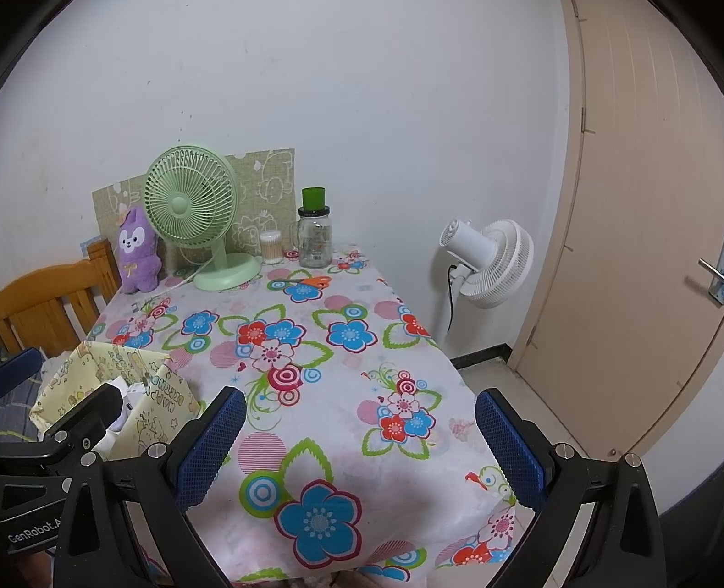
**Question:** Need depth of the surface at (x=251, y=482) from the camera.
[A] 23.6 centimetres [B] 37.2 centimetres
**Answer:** [A]

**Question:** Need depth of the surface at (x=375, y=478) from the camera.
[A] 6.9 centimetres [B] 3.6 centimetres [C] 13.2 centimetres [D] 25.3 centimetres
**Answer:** [D]

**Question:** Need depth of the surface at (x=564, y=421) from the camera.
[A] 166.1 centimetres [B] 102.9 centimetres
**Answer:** [B]

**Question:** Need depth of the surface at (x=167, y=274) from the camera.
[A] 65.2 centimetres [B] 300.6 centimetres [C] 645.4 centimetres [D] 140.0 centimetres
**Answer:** [A]

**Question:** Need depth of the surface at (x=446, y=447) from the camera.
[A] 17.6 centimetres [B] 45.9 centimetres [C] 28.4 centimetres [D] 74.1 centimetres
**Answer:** [C]

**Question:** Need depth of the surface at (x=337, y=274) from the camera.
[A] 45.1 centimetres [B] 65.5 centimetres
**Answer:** [B]

